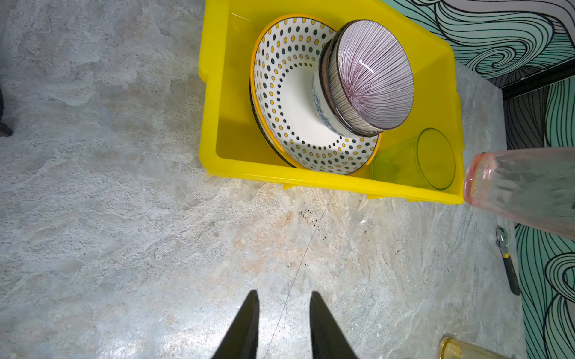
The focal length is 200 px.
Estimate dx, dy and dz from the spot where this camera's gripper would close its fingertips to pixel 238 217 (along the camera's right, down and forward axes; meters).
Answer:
(-0.057, -0.011, 0.166)

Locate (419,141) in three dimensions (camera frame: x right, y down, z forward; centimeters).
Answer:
(19.6, -5.8, 29.0)

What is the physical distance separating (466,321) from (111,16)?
747 millimetres

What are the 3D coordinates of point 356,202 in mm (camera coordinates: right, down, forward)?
(123, 28, 339)

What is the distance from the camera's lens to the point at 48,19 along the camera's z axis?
0.680 feet

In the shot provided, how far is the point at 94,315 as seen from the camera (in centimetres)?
19.5

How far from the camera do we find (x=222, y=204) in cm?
25.4

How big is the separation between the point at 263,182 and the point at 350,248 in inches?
6.82

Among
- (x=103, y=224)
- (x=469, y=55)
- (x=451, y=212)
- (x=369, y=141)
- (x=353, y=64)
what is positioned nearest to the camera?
(x=103, y=224)

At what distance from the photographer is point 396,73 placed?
244 mm

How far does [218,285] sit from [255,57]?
0.811ft

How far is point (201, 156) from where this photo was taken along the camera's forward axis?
16.0 centimetres

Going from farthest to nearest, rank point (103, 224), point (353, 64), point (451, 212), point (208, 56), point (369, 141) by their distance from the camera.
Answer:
point (451, 212), point (369, 141), point (353, 64), point (103, 224), point (208, 56)

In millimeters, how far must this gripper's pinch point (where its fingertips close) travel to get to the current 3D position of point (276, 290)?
191

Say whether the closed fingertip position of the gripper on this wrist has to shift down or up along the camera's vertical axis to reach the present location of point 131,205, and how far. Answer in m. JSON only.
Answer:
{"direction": "up", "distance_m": 0.030}

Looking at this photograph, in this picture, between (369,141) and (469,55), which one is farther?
(469,55)

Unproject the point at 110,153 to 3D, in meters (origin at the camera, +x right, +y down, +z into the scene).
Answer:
(-0.183, -0.031, 0.215)

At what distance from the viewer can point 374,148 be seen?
0.945 ft

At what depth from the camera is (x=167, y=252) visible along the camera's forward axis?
225 millimetres

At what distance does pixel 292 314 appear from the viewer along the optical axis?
0.27 meters

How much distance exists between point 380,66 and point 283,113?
0.432ft

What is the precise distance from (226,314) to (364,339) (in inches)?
8.70

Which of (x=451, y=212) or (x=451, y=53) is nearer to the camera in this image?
(x=451, y=53)

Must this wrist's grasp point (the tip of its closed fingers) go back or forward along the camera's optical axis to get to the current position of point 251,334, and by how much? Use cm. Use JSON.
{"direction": "back", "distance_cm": 2.5}

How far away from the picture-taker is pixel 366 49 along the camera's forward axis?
24.1 centimetres

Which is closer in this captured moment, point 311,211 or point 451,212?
point 311,211

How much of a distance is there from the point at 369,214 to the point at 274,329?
8.72 inches
